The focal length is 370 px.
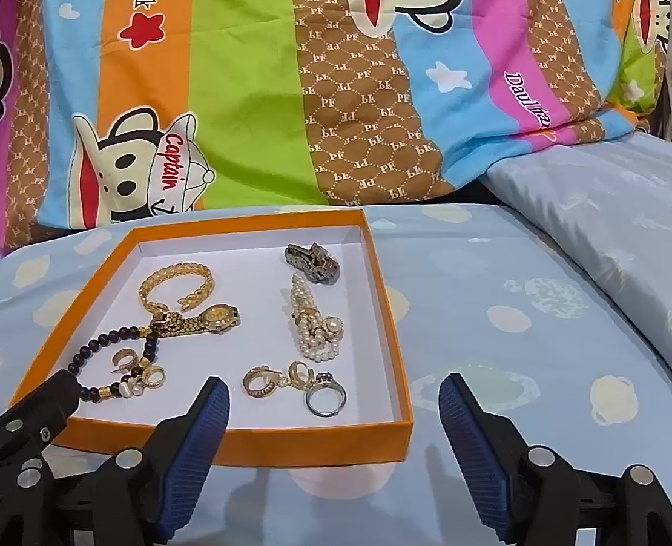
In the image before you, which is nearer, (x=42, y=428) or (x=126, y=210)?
(x=42, y=428)

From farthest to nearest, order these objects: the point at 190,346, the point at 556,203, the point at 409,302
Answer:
the point at 556,203 → the point at 409,302 → the point at 190,346

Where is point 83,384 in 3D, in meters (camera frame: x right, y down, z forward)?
(-0.157, 0.067, 0.187)

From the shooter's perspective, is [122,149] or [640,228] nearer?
[640,228]

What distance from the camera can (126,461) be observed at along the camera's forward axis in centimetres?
6.6

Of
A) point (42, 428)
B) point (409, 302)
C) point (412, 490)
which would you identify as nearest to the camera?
point (42, 428)

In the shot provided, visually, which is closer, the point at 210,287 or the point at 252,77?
the point at 210,287

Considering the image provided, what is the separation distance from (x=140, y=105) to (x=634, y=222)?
58.4 centimetres

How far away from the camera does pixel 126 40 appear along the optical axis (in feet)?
1.27

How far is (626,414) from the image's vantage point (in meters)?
0.15

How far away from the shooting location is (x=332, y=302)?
0.25m

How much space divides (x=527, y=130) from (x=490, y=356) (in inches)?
14.83

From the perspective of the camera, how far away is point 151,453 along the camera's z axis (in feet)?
0.23

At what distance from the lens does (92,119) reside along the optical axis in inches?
15.10

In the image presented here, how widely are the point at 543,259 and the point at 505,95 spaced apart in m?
0.32

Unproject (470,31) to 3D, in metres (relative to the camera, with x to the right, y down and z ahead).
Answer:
(0.208, -0.378, 0.469)

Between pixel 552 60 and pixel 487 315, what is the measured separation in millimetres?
543

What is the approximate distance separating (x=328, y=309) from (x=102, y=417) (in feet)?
0.52

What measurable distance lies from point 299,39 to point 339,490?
1.645 feet

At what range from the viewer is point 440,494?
0.14 meters

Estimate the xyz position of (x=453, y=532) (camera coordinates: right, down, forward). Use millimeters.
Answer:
(47, 103, 119)

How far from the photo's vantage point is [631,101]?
0.59 meters

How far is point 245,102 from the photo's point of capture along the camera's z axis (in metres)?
0.42
